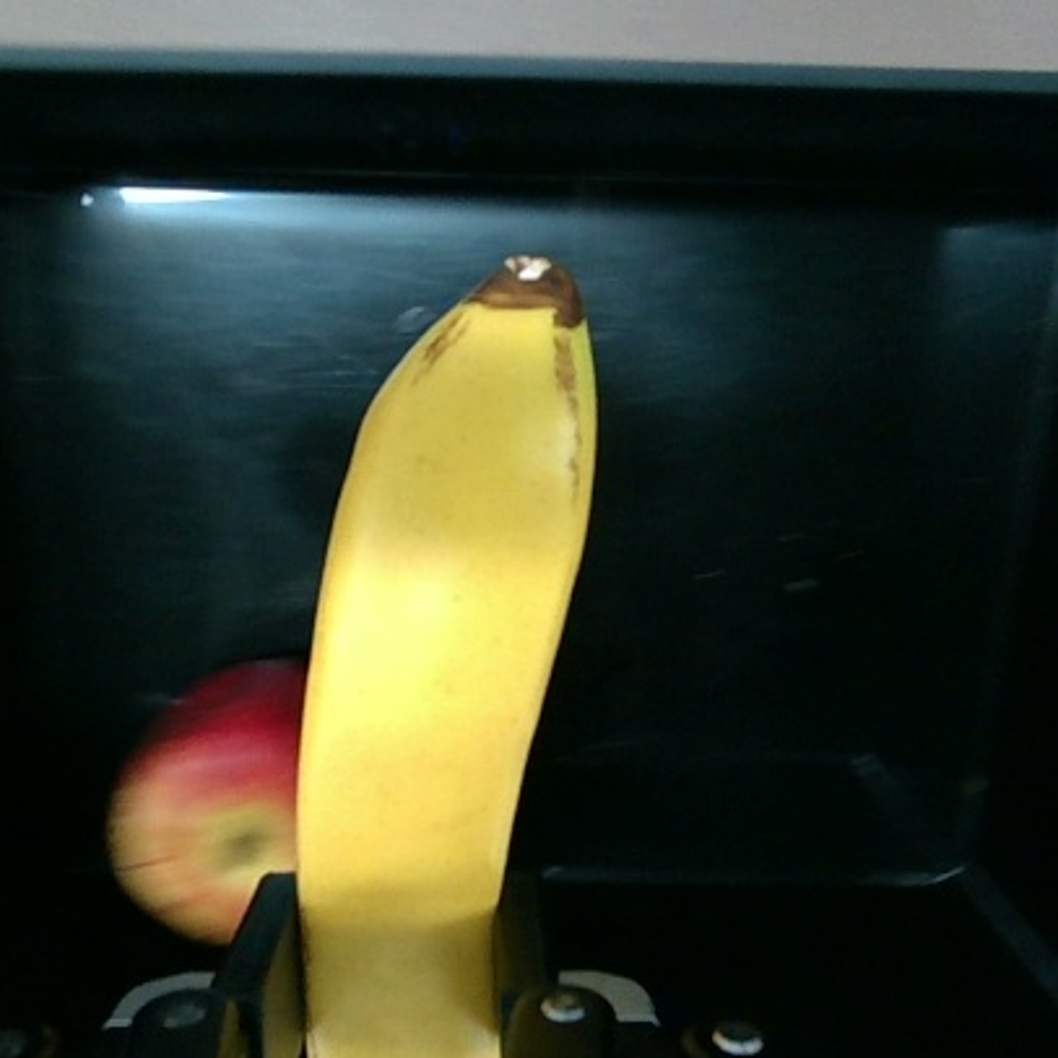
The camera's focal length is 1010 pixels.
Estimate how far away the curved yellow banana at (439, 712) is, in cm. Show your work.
Real span ≈ 3.1 cm
Endpoints: (308, 691), (534, 728)
Apparent span = √((534 - 308)² + (728 - 691)²) = 229 px
Depth = focal length × real span / apparent span = 1010 × 3.1 / 229 = 13.7 cm
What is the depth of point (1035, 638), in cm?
30.0
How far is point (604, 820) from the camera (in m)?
0.33
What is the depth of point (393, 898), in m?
0.14
